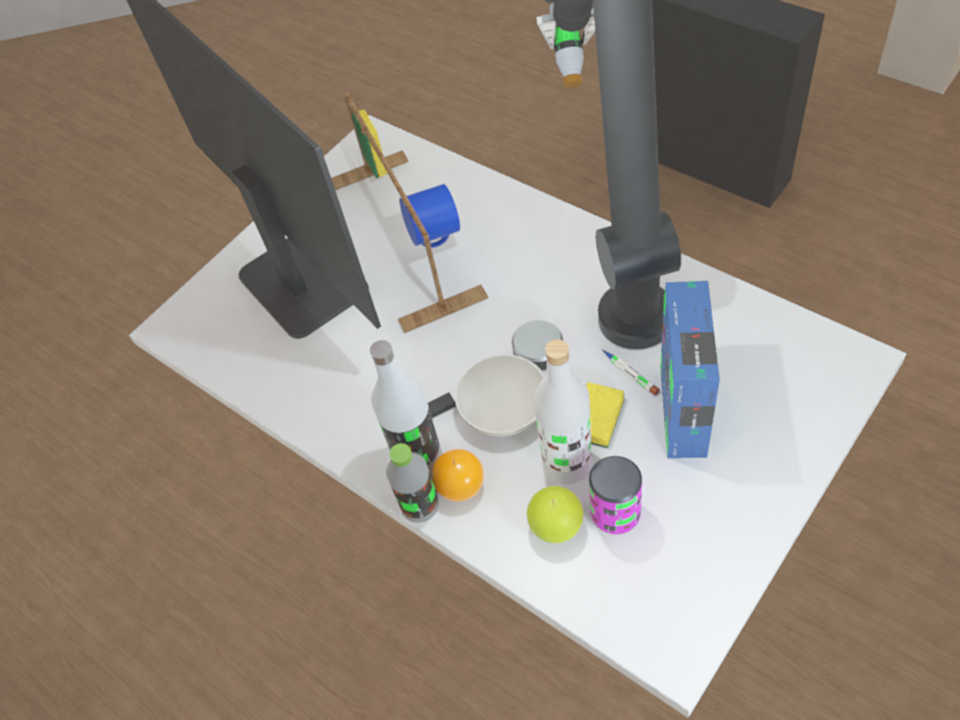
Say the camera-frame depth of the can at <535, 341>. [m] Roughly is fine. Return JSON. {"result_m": 1.6}
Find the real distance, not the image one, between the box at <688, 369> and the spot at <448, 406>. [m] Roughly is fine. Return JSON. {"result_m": 0.4}
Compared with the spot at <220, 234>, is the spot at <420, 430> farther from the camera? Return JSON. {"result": false}
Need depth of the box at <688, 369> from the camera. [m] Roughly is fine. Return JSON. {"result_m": 1.3}
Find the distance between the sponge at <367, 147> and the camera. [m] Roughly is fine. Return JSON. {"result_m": 1.7}
